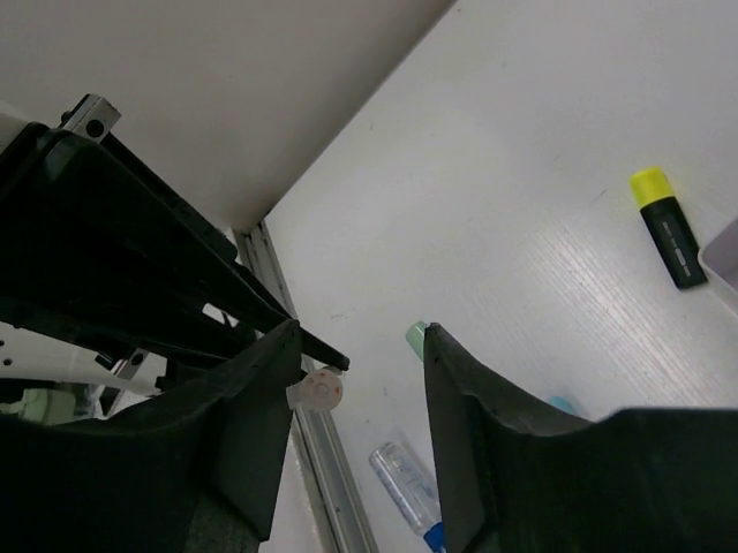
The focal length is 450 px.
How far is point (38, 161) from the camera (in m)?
0.131
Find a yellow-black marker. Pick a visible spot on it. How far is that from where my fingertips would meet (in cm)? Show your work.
Where the fingertips would meet: at (361, 331), depth ≈ 14.9 cm
Yellow-black marker: at (660, 207), depth ≈ 36.4 cm
Ahead = object depth − fingertip depth = 36.4 − 14.9 = 21.5 cm
Right of the fingertips ≈ 23.4 cm
Down from the fingertips ≈ -7.2 cm
Total distance = √(ahead² + right² + down²) = √(21.5² + 23.4² + (-7.2)²) = 32.6 cm
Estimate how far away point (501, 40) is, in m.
0.544
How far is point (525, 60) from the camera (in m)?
0.512
